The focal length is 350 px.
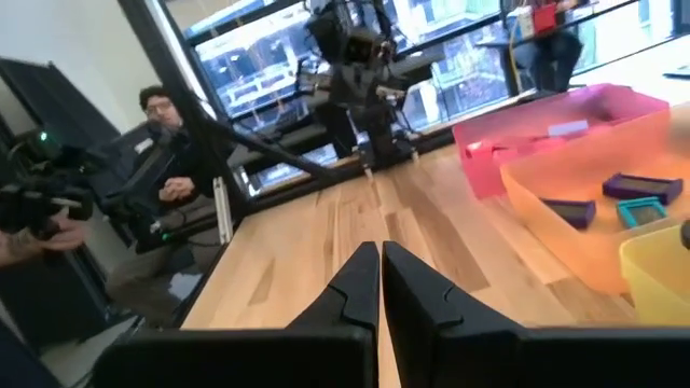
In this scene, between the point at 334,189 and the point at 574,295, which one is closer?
the point at 574,295

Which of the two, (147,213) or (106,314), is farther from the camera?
(106,314)

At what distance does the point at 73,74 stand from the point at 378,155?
2916 mm

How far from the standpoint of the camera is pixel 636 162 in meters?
0.424

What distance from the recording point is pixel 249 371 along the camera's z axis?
0.035m

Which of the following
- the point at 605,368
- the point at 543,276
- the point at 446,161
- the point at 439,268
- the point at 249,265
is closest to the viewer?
the point at 605,368

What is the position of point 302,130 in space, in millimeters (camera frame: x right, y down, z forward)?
(-165, -213, 1178)

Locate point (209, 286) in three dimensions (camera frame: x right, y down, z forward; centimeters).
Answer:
(-23.1, 15.0, 56.5)

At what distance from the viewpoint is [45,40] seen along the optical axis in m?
2.458

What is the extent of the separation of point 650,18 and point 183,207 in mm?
3742

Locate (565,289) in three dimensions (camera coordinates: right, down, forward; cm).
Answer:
(19.6, 8.7, 31.6)

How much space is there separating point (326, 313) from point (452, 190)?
53.7cm

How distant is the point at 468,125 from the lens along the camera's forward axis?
63.4 cm

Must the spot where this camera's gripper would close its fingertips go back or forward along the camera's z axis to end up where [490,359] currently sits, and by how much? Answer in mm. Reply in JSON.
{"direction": "back", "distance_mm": 67}

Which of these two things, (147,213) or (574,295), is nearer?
(574,295)

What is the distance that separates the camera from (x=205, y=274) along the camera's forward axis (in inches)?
23.95

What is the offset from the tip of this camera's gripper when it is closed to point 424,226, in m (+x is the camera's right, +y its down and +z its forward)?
(0.094, 0.029, 0.390)

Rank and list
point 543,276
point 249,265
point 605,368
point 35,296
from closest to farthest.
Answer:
1. point 605,368
2. point 543,276
3. point 249,265
4. point 35,296

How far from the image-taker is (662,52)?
2778 mm

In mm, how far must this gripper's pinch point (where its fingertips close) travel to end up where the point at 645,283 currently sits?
224

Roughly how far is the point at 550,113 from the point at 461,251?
34.9cm

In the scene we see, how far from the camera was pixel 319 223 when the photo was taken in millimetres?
636

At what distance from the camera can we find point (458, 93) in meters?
3.227

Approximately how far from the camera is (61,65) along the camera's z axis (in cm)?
252.3

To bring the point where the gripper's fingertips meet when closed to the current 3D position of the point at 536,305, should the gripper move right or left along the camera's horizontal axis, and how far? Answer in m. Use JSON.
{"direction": "right", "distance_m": 0.157}

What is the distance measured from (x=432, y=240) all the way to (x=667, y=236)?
0.247 metres

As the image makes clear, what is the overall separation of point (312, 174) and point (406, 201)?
27.0cm
